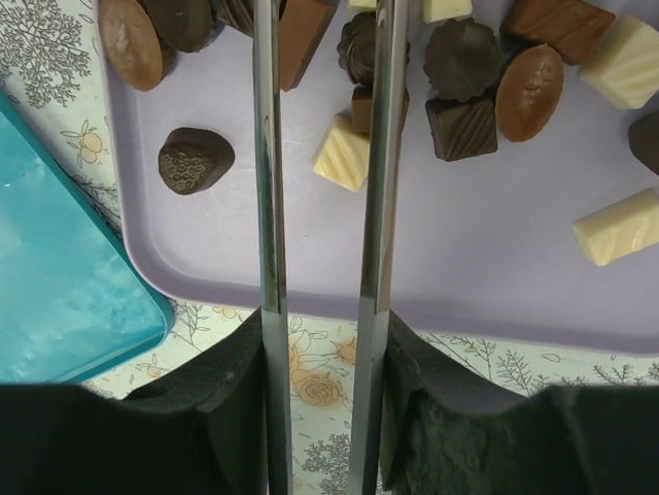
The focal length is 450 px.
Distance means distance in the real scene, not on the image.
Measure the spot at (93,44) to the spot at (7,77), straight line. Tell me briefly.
Estimated: 48 mm.
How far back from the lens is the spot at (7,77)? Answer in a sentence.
The camera is 210 mm from the spot at (7,77).
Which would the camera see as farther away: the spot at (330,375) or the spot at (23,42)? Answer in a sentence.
The spot at (330,375) is the farther one.
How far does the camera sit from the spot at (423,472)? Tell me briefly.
Depth: 66 mm.
